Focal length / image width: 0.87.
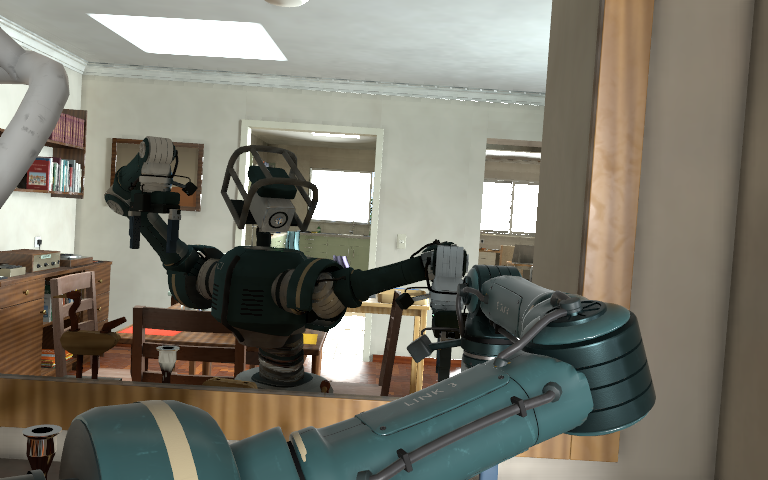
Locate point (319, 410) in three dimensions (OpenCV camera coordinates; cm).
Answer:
(-9.9, 26.1, 103.1)

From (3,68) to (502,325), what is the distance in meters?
0.513

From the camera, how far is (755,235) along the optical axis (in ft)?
3.303

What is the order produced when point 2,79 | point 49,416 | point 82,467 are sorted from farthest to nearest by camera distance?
point 49,416 → point 82,467 → point 2,79

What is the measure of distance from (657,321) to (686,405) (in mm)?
143

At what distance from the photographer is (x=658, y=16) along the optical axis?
1.049 metres

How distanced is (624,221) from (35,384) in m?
0.928

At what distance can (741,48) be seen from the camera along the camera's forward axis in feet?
3.453

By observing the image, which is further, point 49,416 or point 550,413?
point 49,416

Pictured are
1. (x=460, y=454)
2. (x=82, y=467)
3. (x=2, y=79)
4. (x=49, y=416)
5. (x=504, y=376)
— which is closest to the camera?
(x=2, y=79)

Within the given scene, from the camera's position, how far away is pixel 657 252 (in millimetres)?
1064

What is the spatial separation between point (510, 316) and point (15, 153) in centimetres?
48.8

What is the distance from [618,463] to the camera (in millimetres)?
1076

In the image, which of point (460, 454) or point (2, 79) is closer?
point (2, 79)

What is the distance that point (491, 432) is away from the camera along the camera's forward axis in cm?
43.8

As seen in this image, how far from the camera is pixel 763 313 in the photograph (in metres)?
0.974

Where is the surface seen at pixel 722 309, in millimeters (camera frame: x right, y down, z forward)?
(537, 110, 1069)

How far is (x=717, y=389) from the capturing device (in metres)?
1.074

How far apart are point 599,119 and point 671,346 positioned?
0.378 meters

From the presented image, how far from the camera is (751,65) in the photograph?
1047mm

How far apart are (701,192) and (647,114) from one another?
150 millimetres

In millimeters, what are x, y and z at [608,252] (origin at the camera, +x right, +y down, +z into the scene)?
(342, 19, 1027)

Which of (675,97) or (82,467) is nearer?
(82,467)
